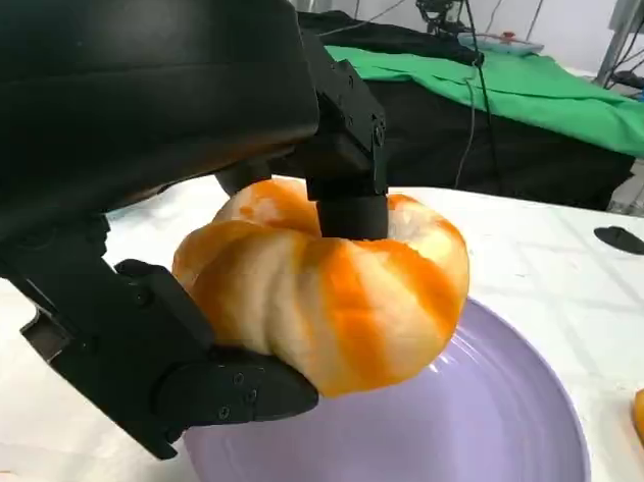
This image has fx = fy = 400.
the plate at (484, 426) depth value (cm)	21.1
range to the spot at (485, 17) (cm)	173.1
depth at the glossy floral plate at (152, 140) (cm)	Not visible
